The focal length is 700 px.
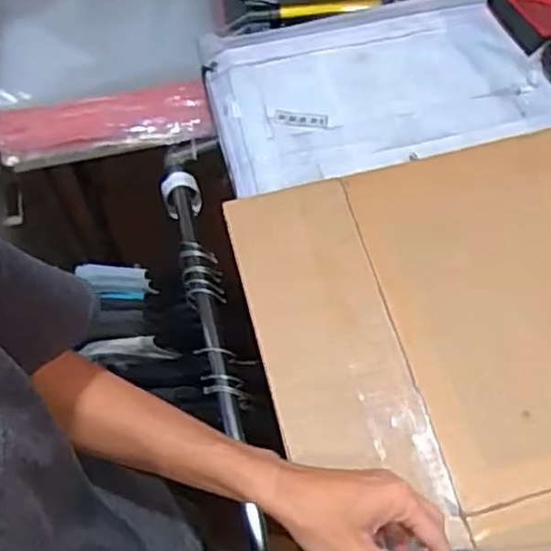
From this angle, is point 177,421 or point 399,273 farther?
point 399,273

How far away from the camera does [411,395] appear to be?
617mm

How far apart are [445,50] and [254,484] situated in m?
0.589

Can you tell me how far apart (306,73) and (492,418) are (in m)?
0.450

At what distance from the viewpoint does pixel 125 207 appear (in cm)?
118.0

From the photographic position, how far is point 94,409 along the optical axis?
0.512 meters

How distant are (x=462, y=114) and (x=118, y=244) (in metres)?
0.654

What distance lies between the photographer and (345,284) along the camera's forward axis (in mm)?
678

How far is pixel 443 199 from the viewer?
726 mm

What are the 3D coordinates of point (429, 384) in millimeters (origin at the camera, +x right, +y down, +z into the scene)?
(140, 99, 622)

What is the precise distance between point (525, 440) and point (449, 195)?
268 mm

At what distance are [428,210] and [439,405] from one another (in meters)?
0.212

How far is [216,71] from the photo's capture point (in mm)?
843

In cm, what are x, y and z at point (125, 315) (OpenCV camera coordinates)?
(-21.1, 5.8, 98.4)

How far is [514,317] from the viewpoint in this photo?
0.655 meters

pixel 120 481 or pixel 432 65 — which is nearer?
pixel 120 481

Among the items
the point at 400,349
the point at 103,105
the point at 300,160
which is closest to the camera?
the point at 400,349

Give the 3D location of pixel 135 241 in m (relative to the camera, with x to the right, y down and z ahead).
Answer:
(-0.242, -0.058, 1.210)

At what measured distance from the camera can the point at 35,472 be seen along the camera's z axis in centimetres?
35.2

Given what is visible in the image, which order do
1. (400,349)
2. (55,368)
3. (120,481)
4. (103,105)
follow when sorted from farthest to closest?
1. (103,105)
2. (400,349)
3. (120,481)
4. (55,368)

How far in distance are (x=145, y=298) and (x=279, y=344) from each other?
396 mm

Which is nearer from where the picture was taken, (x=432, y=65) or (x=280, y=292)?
(x=280, y=292)

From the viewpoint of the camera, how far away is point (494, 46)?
84.4 cm
